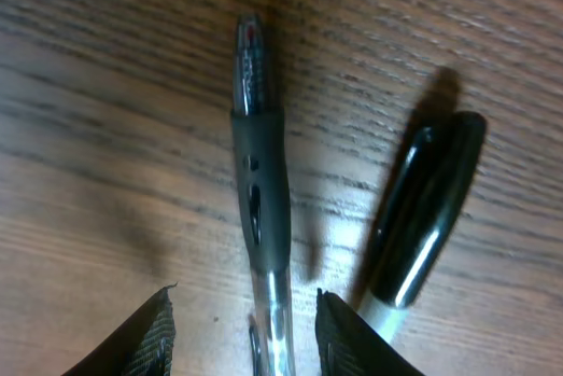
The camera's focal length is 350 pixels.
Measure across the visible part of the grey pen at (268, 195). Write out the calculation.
Physical size ≈ 1.2 cm
Edge pixels: (238, 197), (288, 194)
Apparent size = √((288 − 238)² + (197 − 194)²) = 50 px
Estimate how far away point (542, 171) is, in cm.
8.7
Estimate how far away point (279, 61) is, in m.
0.073
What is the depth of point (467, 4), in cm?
6.8
